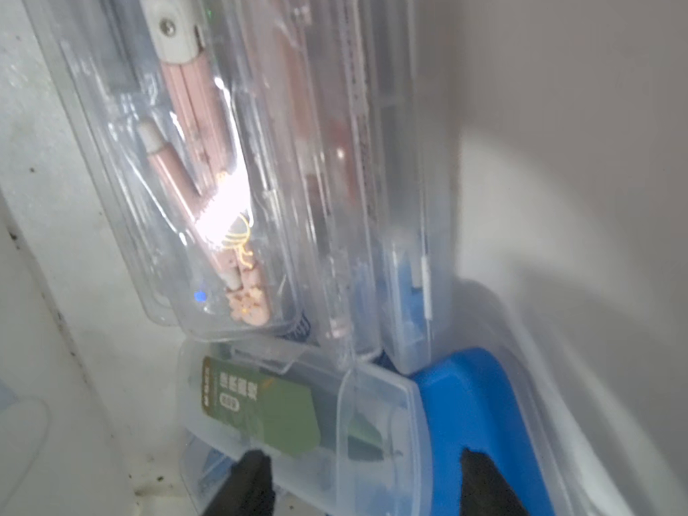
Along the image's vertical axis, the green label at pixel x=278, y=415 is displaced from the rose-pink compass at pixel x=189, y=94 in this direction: down.
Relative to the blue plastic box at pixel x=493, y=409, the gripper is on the left.
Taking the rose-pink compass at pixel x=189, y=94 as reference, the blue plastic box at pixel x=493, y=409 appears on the right side in the photo.
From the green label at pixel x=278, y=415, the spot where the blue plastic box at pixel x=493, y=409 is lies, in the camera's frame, 6.3 cm right, 1.5 cm up and 3.4 cm back.
